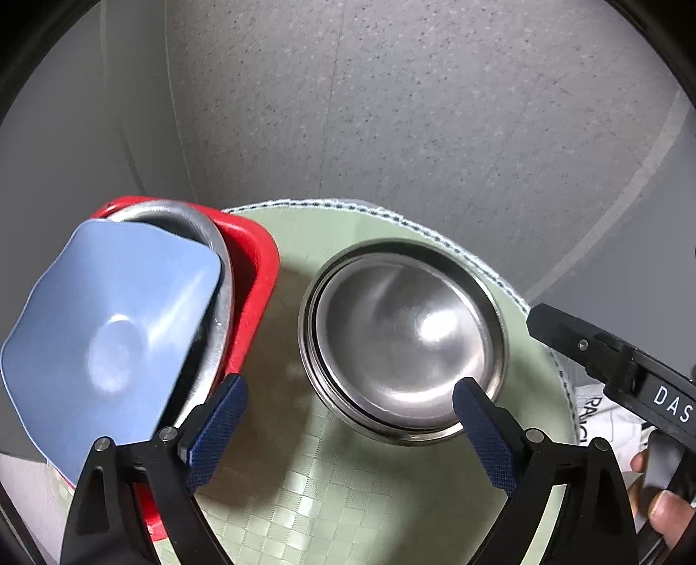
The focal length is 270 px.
Prompt: Which one's further back, the spot at pixel x=495, y=229 or the spot at pixel x=537, y=436?
a) the spot at pixel x=495, y=229
b) the spot at pixel x=537, y=436
Response: a

Prompt: Relative to the camera, is the spot at pixel x=388, y=194 farther off than the spot at pixel x=476, y=227?
a) Yes
b) No
Response: b

Prompt: Compute the depth of the spot at pixel x=267, y=137 in camera coordinates.
a) 268.5 centimeters
b) 71.7 centimeters
c) 138.8 centimeters
d) 37.1 centimeters
Response: b

Prompt: What is the depth value of the spot at pixel x=373, y=499?
a) 14.9 centimeters
b) 9.1 centimeters
Response: a

Prompt: Would you say the spot at pixel x=253, y=135 sits under 200 centimeters away from the camera?
a) Yes
b) No
Response: a

